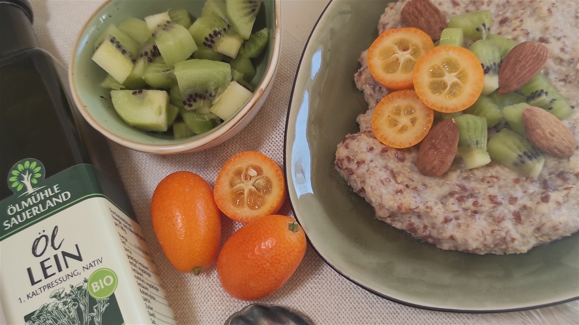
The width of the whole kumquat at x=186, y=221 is 0.03 m.
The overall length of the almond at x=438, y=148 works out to 0.02 m.
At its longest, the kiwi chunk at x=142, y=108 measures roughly 0.02 m.
